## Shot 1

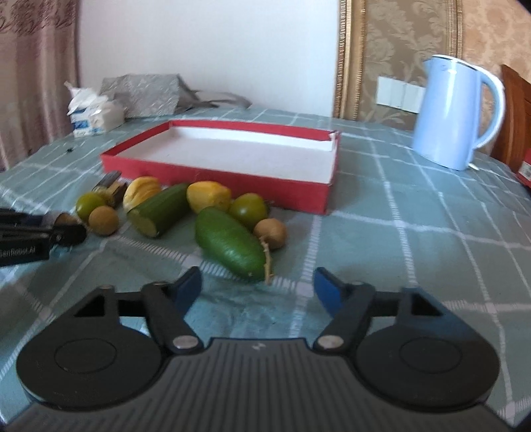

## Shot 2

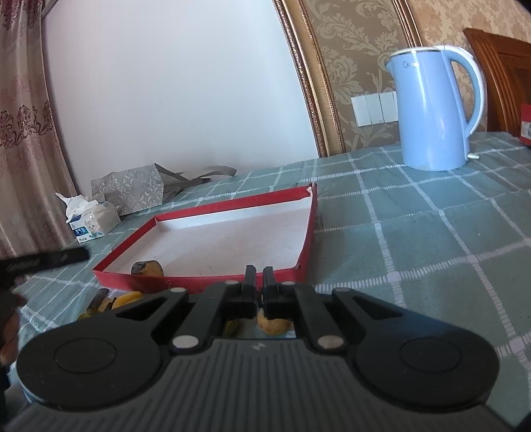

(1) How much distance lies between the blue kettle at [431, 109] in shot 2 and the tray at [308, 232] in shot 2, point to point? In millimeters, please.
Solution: 342 millimetres.
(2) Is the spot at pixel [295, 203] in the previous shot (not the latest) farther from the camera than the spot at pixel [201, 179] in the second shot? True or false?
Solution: False.
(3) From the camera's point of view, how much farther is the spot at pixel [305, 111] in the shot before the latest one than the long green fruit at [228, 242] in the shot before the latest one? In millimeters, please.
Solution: 639 millimetres.
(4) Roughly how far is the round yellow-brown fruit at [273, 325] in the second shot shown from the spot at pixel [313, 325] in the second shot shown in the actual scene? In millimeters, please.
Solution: 110 millimetres.
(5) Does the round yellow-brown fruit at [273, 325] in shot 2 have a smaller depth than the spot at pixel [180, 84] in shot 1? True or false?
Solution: True.
